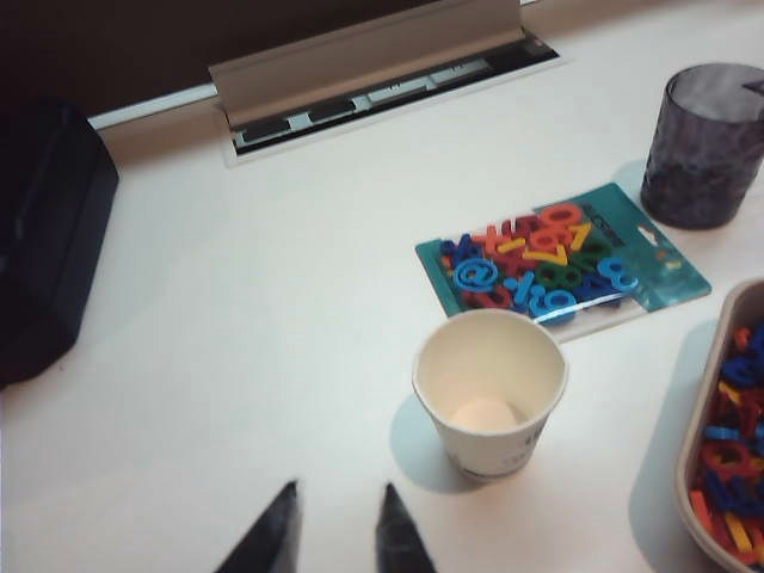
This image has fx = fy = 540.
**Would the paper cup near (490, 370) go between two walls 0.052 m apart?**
nope

